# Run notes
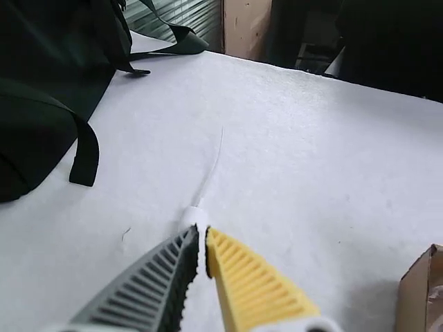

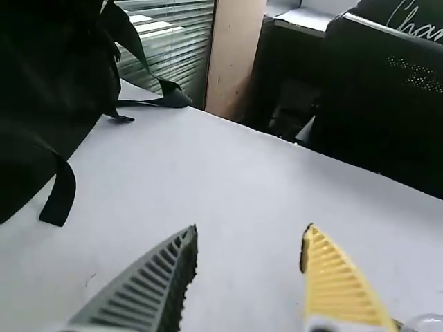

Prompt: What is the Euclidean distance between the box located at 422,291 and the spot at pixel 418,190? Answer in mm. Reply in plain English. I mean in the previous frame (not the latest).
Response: A string stretched from the box located at 422,291 to the spot at pixel 418,190 would measure 139 millimetres.

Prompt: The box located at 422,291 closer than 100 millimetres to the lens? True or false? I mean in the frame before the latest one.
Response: false

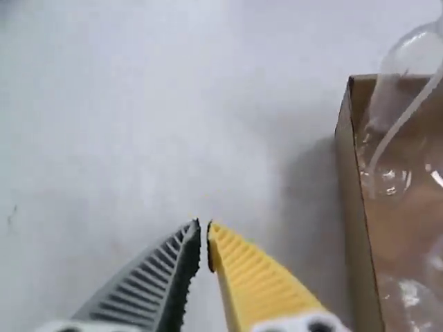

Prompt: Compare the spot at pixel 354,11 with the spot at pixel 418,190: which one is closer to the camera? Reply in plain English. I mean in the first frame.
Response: Between the spot at pixel 354,11 and the spot at pixel 418,190, the one that comes first in depth is the spot at pixel 418,190.

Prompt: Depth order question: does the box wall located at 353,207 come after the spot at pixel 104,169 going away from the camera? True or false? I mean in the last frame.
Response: false

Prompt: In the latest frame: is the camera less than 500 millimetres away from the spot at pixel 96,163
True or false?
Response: true

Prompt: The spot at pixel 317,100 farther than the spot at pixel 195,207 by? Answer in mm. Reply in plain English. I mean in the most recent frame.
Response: The spot at pixel 317,100 sits deeper in the scene than the spot at pixel 195,207, by 29 millimetres.

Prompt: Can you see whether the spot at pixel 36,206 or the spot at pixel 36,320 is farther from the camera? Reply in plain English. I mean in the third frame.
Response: Comparing the spot at pixel 36,320 and the spot at pixel 36,206, the more distant object is the spot at pixel 36,206.

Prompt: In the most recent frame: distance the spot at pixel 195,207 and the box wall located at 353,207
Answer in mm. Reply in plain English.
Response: distance from the spot at pixel 195,207 to the box wall located at 353,207 is roughly 89 millimetres

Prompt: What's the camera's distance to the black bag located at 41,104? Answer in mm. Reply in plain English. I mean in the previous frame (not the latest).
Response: The distance from the camera to the black bag located at 41,104 comes out to 343 millimetres.

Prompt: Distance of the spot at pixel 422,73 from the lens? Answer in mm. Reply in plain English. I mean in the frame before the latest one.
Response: The range from the camera to the spot at pixel 422,73 is 413 millimetres.

